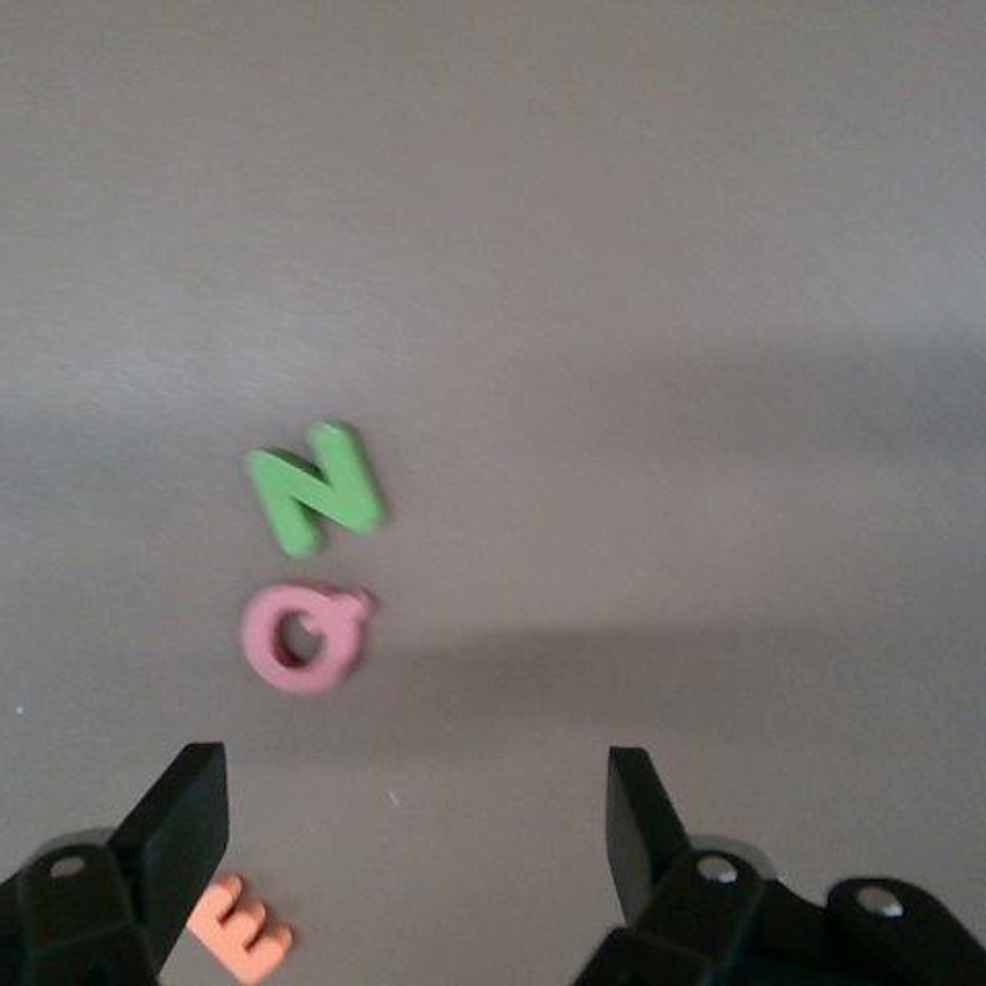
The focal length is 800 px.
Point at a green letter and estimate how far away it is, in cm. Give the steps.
Position in the image: (337, 487)
Edges: (265, 508), (367, 468)
Size in the image = sqrt((367 - 265)^2 + (508 - 468)^2) = 110 px
True size ≈ 3.2 cm
Distance from the camera = focal length * true size / size in the image = 800 * 3.2 / 110 = 23.3 cm
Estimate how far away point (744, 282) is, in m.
0.209
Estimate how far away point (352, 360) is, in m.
0.226
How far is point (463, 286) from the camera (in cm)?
21.9
